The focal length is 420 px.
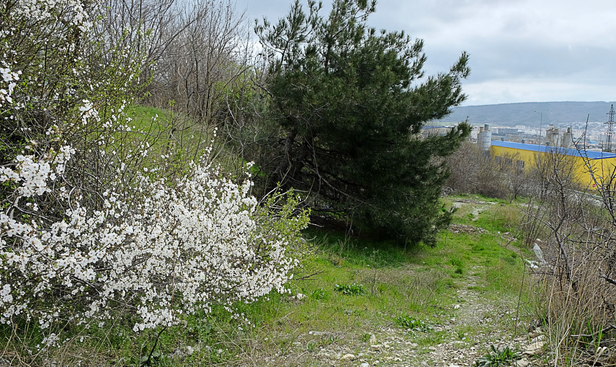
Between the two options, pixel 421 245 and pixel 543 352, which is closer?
pixel 543 352

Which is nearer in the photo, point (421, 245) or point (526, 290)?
point (526, 290)

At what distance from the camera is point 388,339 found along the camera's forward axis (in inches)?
171

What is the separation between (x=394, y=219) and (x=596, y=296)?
558cm

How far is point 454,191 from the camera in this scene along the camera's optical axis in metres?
21.2

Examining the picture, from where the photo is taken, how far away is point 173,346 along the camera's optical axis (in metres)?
3.62

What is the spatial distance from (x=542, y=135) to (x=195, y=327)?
24275mm

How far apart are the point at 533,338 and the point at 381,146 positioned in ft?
16.7

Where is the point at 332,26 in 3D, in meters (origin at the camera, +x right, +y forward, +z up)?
(0.51, 8.77, 3.28)

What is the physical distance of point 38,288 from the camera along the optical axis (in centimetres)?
303

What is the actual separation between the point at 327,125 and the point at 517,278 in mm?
4564

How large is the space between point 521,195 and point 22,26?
834 inches

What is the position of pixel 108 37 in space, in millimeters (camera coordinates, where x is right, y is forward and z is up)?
(-5603, 11750, 4085)

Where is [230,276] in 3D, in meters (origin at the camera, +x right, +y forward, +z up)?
(-0.75, 4.05, -0.90)

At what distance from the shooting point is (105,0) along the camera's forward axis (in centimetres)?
972

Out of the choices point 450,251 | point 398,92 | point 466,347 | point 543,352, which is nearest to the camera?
point 543,352

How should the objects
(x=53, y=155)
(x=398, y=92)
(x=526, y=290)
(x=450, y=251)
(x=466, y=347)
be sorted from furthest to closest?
1. (x=450, y=251)
2. (x=398, y=92)
3. (x=526, y=290)
4. (x=466, y=347)
5. (x=53, y=155)

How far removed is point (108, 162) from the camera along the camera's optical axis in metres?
3.85

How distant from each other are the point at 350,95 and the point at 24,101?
220 inches

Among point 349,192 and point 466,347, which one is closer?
point 466,347

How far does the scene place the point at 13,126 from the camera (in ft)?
12.4

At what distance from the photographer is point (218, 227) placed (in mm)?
3996

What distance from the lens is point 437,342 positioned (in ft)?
14.2
